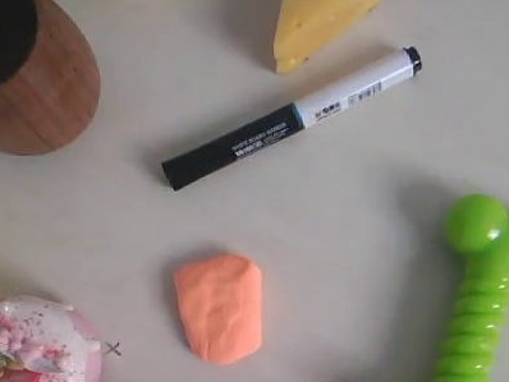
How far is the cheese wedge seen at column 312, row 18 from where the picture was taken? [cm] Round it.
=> 32 cm or so.
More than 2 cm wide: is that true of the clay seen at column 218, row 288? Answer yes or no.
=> yes
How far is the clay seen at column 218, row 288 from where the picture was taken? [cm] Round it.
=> 32 cm or so.
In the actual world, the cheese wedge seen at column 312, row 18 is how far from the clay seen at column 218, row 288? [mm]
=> Somewhere around 143 mm.
